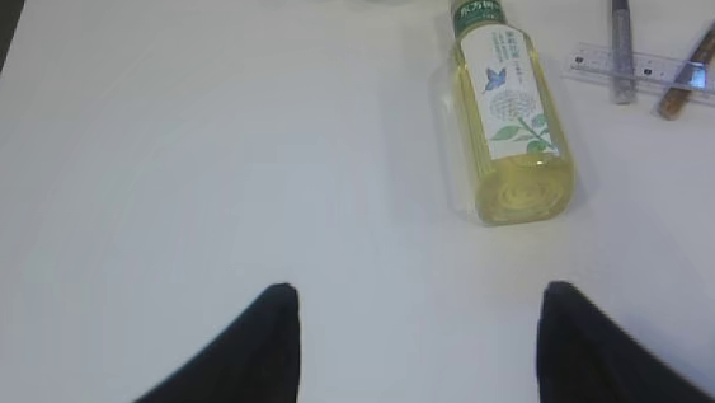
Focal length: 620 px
[request] Does the bottle at x=512, y=130 appear on the left or right relative to the tool tip?
[reply] Right.
[request] From the fingertips, how far forward (along the gripper axis) is the bottle at x=512, y=130?
[reply] 264 millimeters.
